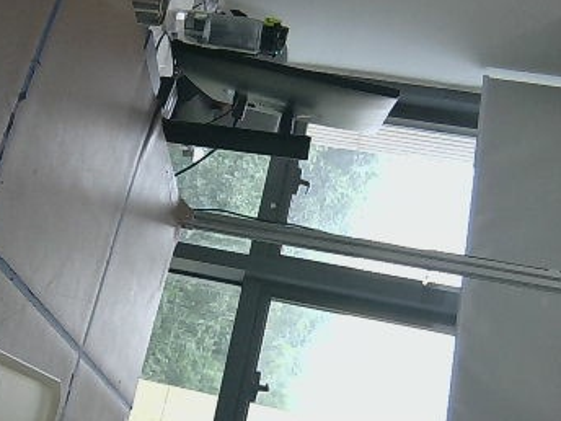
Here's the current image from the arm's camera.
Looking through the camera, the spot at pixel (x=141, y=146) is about one hundred ten centimetres away.
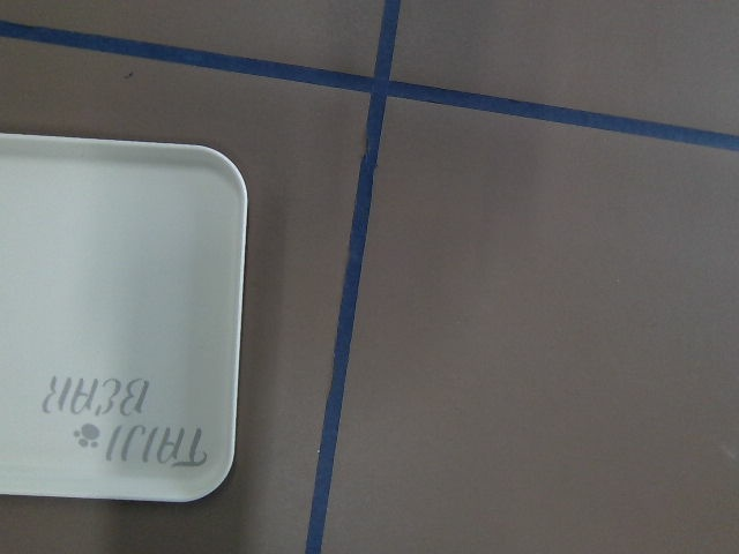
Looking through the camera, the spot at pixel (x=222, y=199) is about thirty-four centimetres away.
